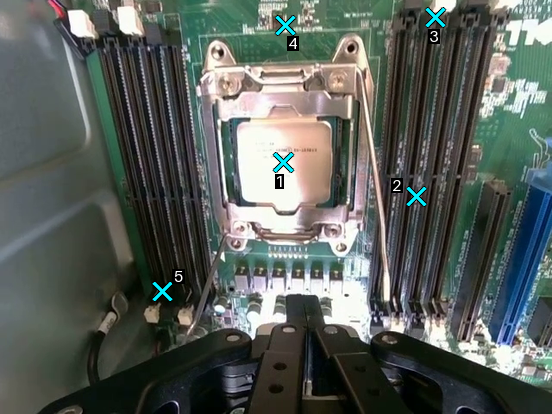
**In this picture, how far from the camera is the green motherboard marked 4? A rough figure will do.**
Depth: 14 cm.

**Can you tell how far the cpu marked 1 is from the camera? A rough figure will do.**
It's roughly 16 cm from the lens.

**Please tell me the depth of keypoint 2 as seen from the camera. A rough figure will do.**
The camera is 16 cm from keypoint 2.

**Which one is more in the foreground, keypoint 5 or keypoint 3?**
Looks like keypoint 3.

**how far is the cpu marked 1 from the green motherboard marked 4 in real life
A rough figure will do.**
That's roughly 6 cm.

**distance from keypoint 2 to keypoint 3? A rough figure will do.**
7 cm or so.

